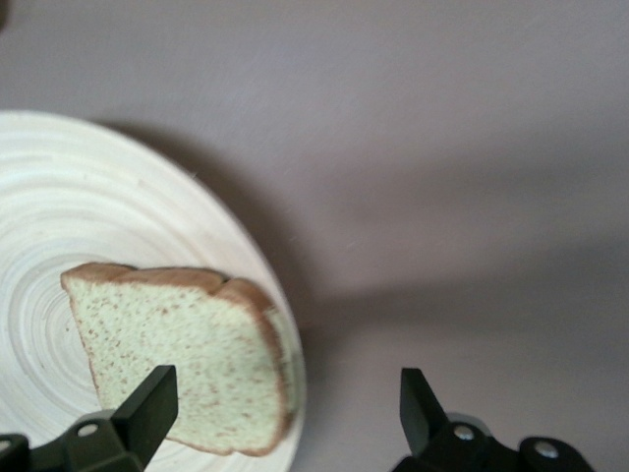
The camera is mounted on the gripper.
[request] Depth of pixel <242, 215> from the viewer?
[reply] about 22.1 cm
[request] How far away does pixel <333, 411> sit from the point where this was shot?
[reply] about 24.2 cm
[request] Checking: how far is pixel <598, 60> from my camera right now?
[reply] about 17.7 cm
